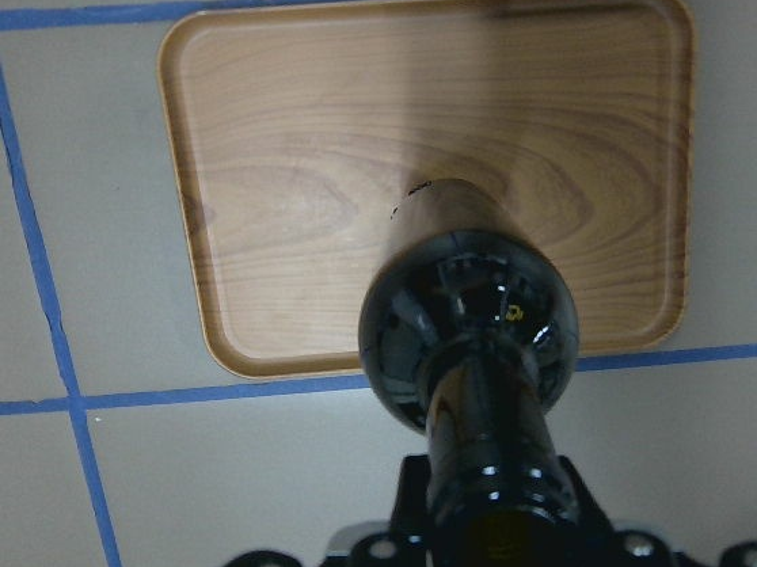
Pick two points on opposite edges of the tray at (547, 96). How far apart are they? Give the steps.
Physical span ~ 31.4 cm
Edges: (180, 199), (689, 165)
Apparent span = sqrt((689 - 180)**2 + (199 - 165)**2) = 510 px
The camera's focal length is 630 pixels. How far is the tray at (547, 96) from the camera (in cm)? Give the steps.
Distance = focal length * physical span / apparent span = 630 * 31.4 / 510 = 38.8 cm
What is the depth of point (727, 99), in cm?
38.3
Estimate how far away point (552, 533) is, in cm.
11.8
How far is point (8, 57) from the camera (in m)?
0.36
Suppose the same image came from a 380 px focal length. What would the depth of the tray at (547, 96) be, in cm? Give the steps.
Distance = focal length * physical span / apparent span = 380 * 31.4 / 510 = 23.4 cm
